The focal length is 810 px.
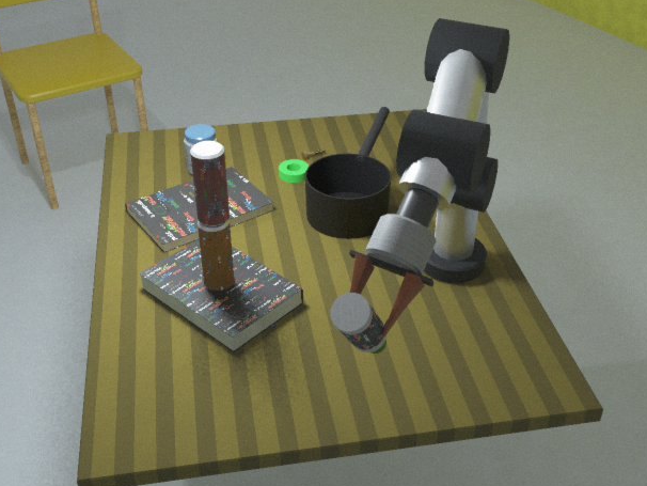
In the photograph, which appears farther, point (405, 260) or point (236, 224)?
point (236, 224)

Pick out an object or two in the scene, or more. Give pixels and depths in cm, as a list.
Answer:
- book (225, 308): 136.7 cm
- bottle (358, 323): 96.2 cm

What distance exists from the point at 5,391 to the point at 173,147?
92.4cm

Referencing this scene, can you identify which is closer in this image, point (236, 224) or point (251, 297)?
point (251, 297)

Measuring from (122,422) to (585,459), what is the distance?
1.339m

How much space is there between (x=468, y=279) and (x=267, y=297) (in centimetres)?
36.9

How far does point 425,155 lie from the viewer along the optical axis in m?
1.061

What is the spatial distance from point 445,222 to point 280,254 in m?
0.323

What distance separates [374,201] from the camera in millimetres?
1548

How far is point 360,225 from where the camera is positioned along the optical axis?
1.569 meters

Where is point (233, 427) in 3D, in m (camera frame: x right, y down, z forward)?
(-0.134, 0.274, 1.204)

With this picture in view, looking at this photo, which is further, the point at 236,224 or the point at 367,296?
the point at 236,224

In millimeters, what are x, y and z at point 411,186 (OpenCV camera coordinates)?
(116, -75, 1070)

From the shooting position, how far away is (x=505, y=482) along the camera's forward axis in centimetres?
202.6

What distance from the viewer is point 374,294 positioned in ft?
4.759

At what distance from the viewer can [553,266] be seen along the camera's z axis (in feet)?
8.944

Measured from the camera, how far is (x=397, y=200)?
1694 millimetres

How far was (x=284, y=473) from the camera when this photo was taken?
80.51 inches
